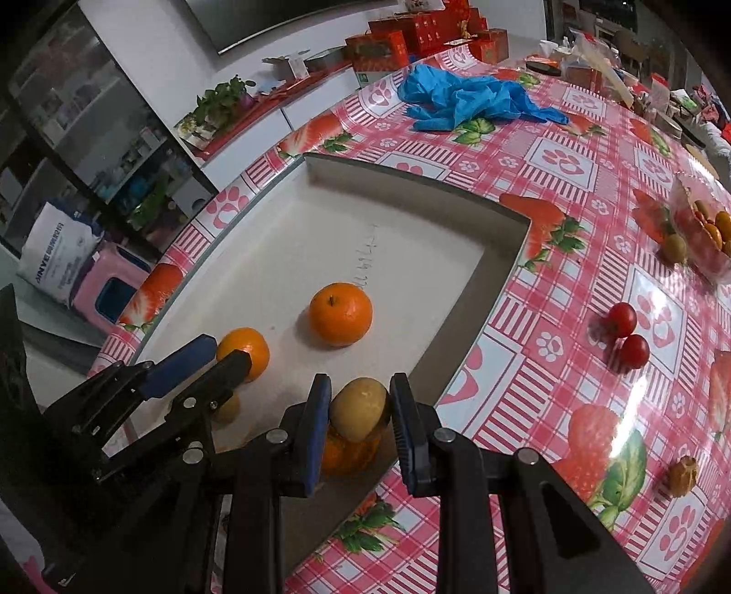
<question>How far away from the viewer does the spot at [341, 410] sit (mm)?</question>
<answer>108 mm.</answer>
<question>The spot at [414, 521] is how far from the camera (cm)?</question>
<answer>12.2 cm.</answer>
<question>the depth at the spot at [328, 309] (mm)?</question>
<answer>153 mm.</answer>
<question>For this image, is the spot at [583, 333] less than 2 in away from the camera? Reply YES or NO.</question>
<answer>NO.</answer>
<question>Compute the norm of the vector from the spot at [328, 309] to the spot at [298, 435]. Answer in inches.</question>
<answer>3.2 in.</answer>
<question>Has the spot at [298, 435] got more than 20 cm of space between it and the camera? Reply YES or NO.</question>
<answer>NO.</answer>
